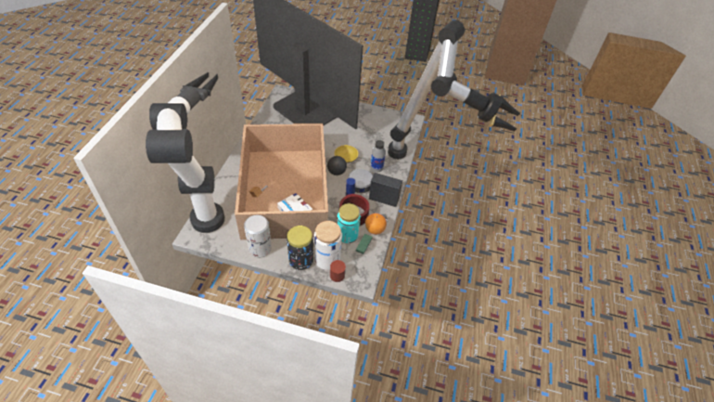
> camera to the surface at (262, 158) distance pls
roughly 1.66m
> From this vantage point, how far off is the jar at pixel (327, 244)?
roughly 1.29m
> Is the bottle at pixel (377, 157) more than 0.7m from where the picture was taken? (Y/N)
Y
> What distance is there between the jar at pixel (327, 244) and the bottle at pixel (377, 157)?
roughly 0.43m
